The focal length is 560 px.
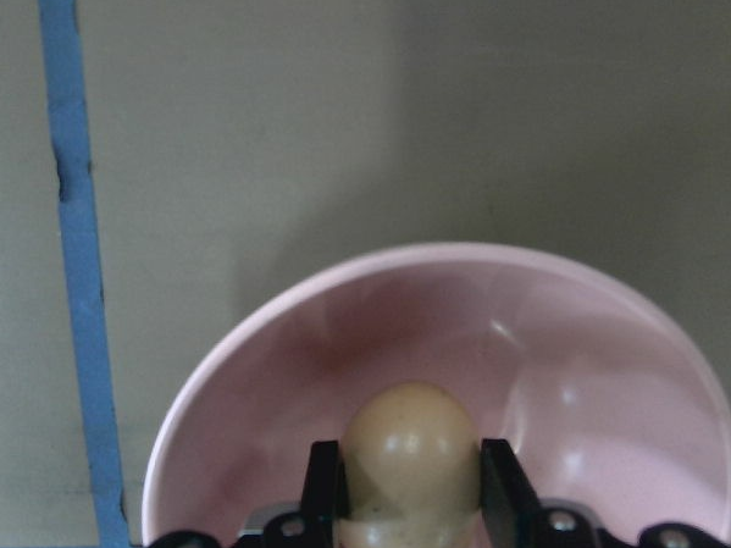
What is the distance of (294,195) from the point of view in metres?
0.156

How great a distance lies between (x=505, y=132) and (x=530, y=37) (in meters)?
0.025

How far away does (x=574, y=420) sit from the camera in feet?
0.523

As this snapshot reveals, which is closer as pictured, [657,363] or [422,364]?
[657,363]

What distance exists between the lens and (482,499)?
0.510ft

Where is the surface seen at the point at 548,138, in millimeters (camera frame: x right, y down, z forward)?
(51, -38, 156)

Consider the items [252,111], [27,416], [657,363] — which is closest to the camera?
[657,363]

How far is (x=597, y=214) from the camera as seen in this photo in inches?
6.42

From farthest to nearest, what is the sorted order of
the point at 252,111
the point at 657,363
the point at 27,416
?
the point at 27,416, the point at 252,111, the point at 657,363

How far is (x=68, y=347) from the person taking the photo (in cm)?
16.7

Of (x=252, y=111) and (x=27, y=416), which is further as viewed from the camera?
(x=27, y=416)

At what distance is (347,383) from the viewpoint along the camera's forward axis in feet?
0.545

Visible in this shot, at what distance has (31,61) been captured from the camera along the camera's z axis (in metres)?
0.145

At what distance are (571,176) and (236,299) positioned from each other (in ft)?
0.335

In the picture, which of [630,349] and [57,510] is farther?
[57,510]

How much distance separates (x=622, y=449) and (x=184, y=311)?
0.126 metres

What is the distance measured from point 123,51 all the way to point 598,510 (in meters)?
0.177

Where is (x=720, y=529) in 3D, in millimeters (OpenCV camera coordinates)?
(82, 59, 130)

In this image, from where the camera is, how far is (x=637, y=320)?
120mm

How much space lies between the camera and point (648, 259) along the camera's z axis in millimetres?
168

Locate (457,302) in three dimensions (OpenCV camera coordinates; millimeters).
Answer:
(25, 8, 152)

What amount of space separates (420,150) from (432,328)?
0.050 m

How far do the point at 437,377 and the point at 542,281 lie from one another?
0.056m
